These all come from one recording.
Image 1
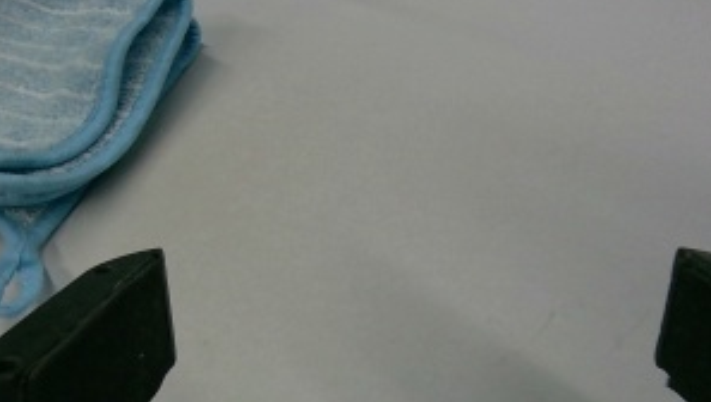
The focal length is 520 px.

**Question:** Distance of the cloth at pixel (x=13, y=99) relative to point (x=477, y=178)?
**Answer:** 22.3 cm

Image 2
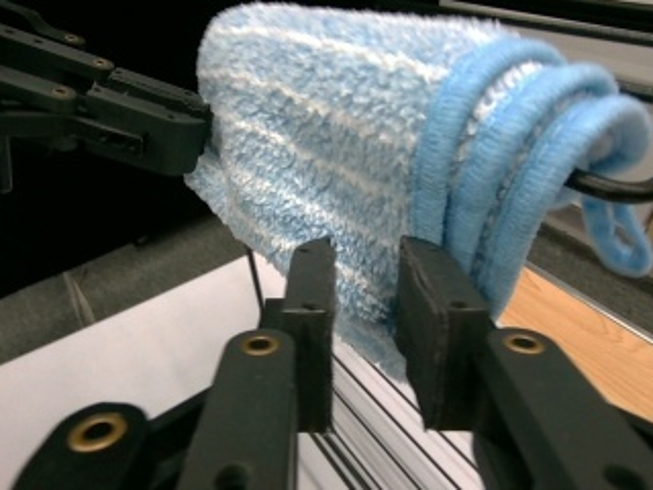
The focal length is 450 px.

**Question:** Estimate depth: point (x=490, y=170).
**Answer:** 8.4 cm

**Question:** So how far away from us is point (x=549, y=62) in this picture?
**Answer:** 9.7 cm

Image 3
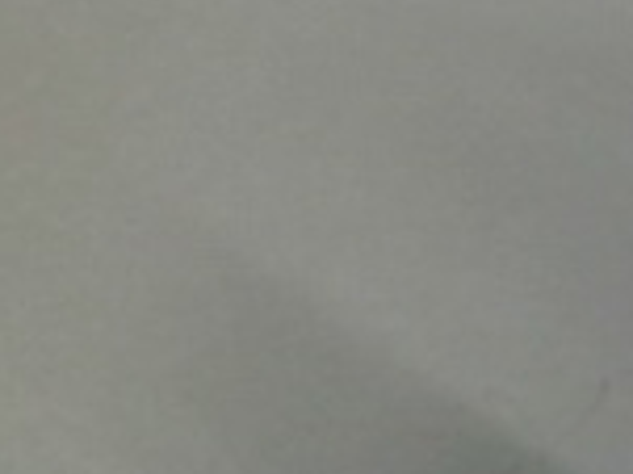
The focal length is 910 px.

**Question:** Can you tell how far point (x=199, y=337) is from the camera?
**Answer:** 16.3 cm

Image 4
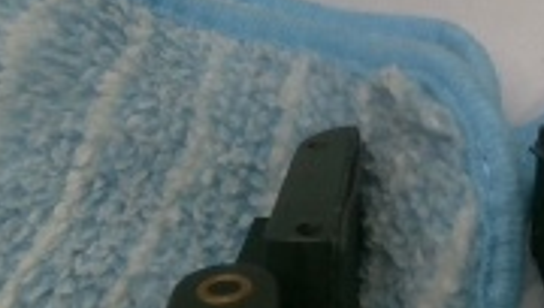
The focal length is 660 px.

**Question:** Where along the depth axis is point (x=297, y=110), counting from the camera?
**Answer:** 10.8 cm

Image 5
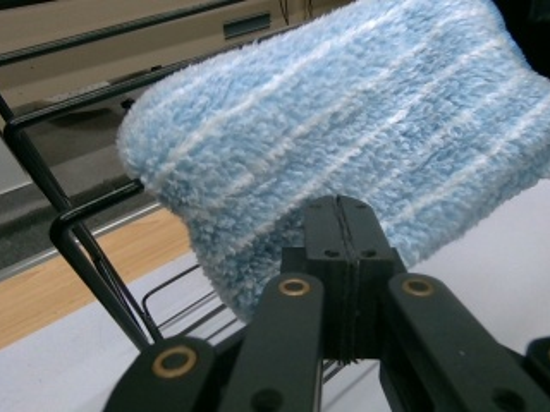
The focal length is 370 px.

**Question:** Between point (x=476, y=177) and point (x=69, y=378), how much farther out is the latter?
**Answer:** 20.2 cm

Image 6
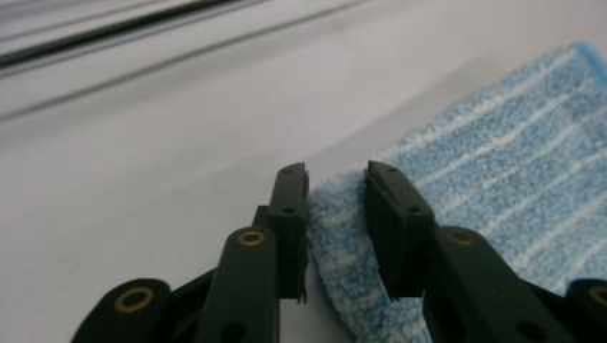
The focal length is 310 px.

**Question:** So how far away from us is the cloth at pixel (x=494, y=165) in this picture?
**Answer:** 13.8 cm

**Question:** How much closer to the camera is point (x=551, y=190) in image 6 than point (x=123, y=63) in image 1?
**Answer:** 9.8 cm

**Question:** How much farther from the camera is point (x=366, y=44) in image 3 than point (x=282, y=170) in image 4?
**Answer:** 9.6 cm

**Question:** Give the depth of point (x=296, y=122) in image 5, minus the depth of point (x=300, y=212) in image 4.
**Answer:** 3.2 cm

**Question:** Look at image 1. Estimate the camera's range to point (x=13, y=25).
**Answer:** 27.8 cm

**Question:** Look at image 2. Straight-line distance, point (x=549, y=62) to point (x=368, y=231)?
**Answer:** 5.5 cm

